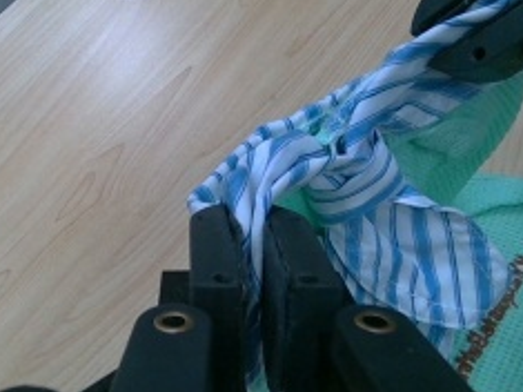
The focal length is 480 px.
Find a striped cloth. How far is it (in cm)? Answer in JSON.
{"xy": [417, 263], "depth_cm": 12.5}
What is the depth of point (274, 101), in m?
0.289
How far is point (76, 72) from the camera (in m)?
0.338
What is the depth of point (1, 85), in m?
0.347
